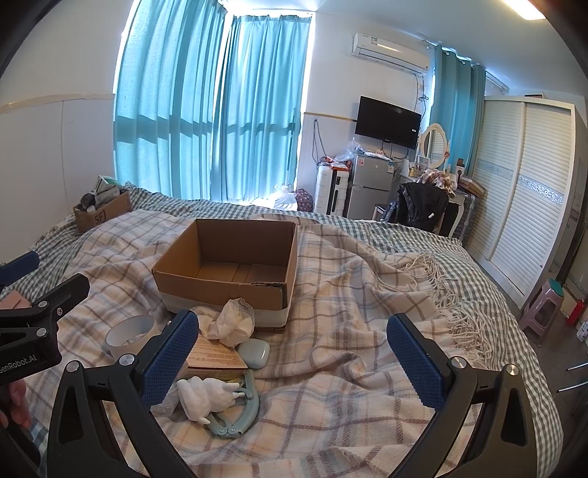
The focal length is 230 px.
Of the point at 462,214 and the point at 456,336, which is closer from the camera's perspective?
the point at 456,336

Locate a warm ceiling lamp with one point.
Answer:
[521,9]

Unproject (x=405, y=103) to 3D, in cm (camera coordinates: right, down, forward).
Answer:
(122.9, -157.2, 190.0)

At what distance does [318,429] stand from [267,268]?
36.4 cm

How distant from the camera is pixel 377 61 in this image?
170.9cm

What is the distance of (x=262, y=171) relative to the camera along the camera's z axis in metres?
2.48

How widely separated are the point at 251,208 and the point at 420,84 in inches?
100.19

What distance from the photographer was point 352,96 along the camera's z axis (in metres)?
1.94

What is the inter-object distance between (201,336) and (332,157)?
233.6cm

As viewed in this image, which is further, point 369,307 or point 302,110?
point 302,110

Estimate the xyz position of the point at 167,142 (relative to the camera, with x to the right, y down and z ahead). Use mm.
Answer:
(-898, -740, 1311)

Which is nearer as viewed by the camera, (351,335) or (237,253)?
(351,335)

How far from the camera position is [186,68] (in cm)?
119.9

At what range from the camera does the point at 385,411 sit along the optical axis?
0.15 metres

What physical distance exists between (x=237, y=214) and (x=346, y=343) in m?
0.54

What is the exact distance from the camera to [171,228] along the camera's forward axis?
1.940 ft

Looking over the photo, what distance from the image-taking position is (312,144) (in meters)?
2.25

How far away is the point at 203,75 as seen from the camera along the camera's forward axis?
1480mm
